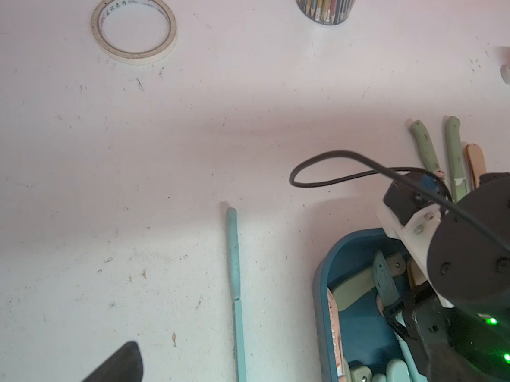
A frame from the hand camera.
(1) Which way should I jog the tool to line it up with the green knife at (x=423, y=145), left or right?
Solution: Right.
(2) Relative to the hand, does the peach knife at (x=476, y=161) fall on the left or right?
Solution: Right.
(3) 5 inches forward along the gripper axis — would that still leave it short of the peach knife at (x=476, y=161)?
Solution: Yes.
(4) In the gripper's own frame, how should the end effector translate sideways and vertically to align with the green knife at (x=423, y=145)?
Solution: Right by 7.2 inches, down by 1.1 inches.
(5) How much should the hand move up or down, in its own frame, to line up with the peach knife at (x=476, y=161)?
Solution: Down by 1.9 inches.
